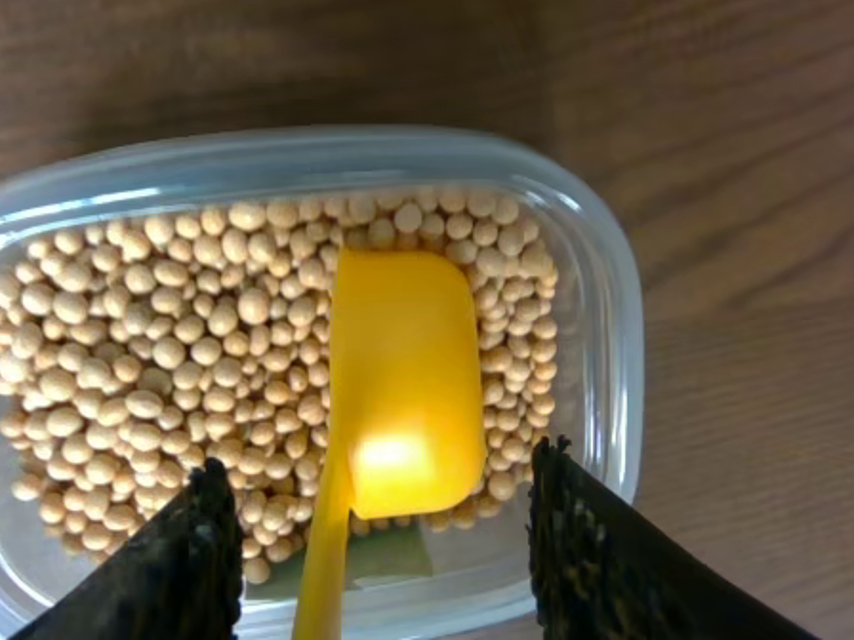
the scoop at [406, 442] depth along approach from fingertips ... 2.7 centimetres
